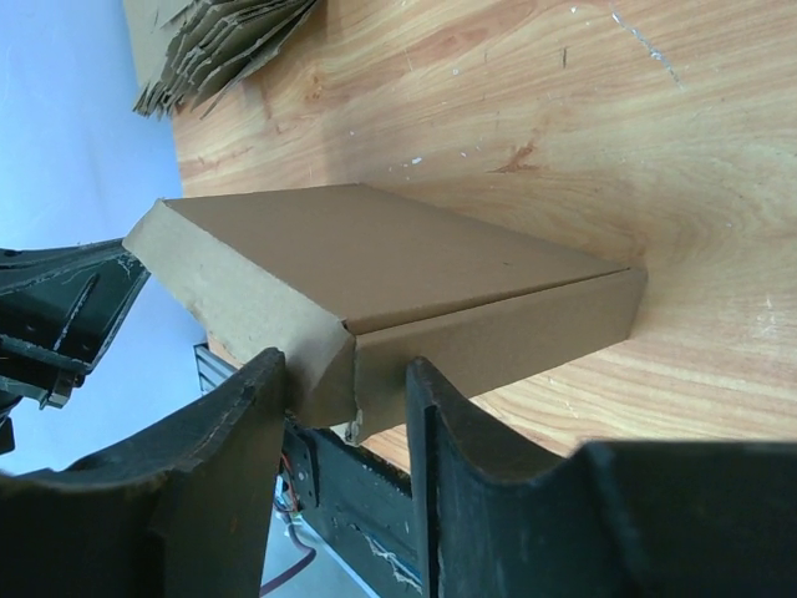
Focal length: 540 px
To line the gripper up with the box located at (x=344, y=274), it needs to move 2 mm to the left.
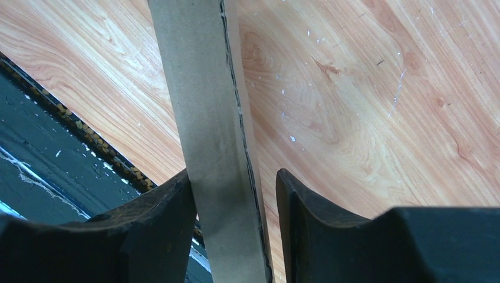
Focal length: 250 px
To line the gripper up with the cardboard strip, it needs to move 13 mm to the left.
